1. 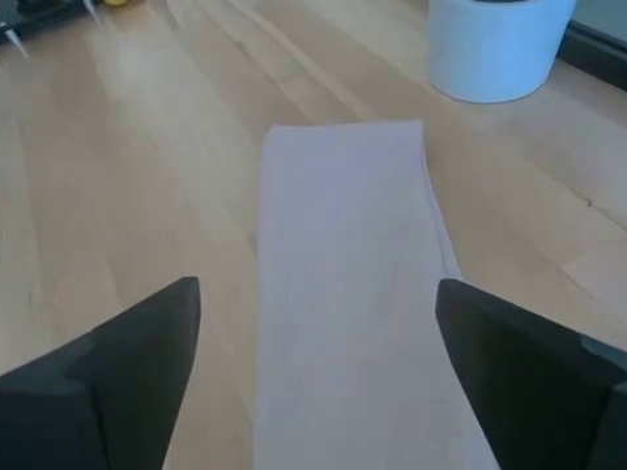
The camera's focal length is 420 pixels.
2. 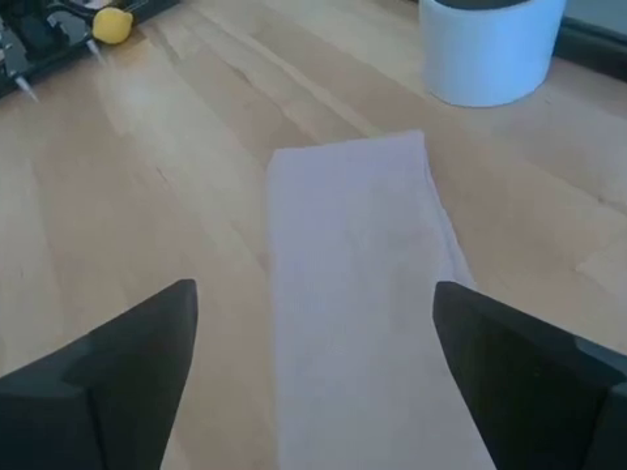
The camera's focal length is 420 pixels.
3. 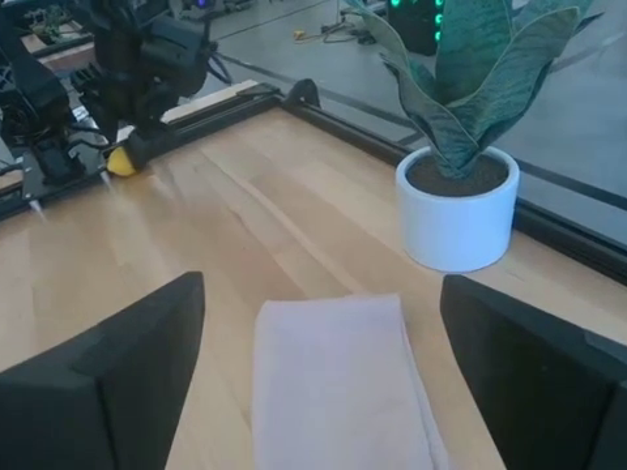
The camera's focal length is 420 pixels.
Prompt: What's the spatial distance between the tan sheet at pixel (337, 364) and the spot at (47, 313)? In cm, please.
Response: Approximately 30.4 cm.

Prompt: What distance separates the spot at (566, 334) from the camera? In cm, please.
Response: Approximately 7.8 cm.

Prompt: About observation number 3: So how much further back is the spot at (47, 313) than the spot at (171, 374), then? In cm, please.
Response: Approximately 31.8 cm.

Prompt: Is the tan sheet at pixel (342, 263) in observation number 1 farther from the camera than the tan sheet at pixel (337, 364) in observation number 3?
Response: No.

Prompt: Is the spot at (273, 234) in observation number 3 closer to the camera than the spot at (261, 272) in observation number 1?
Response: No.

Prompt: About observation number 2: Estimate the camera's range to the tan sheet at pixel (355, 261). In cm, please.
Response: Approximately 26.2 cm.

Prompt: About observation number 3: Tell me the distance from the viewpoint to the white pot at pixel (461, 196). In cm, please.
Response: Approximately 33.8 cm.

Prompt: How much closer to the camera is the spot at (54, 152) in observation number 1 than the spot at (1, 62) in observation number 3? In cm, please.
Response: 14.4 cm.

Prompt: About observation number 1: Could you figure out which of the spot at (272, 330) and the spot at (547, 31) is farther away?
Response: The spot at (547, 31).

